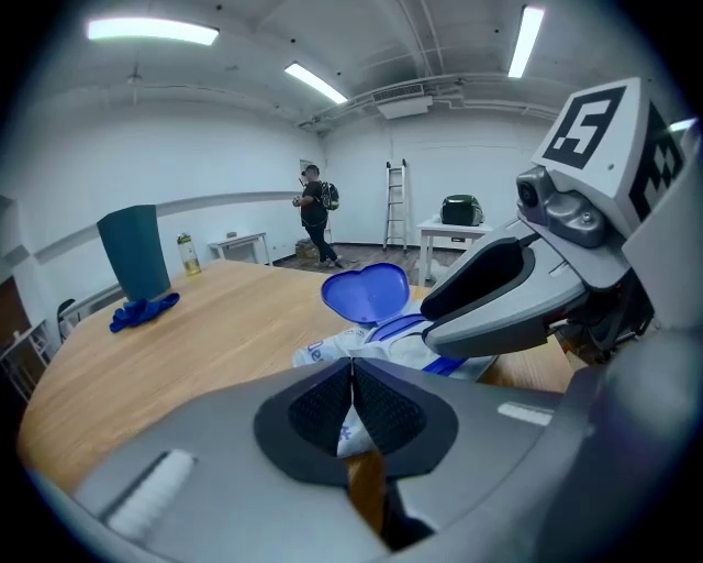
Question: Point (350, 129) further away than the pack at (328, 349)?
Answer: yes

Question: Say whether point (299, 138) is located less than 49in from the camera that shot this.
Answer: no

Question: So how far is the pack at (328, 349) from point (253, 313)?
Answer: 7.2in

